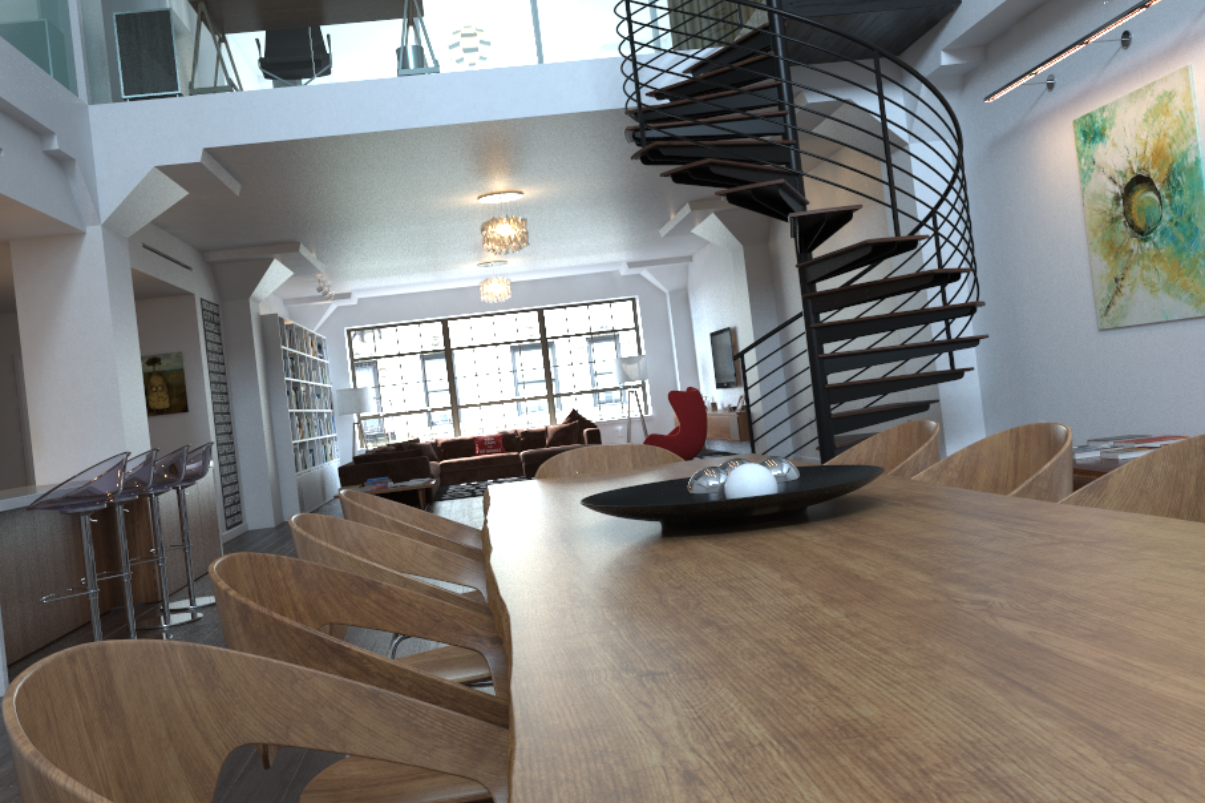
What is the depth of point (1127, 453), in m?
5.47
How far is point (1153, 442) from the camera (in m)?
5.80
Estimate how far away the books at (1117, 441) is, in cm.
613.8
